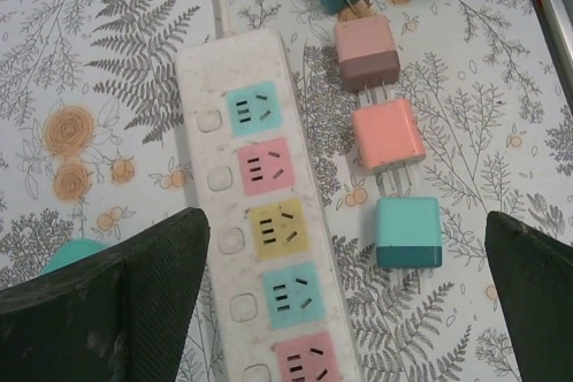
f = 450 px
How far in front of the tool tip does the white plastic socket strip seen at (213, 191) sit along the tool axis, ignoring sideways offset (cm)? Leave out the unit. 9.3
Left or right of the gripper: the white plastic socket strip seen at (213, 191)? left
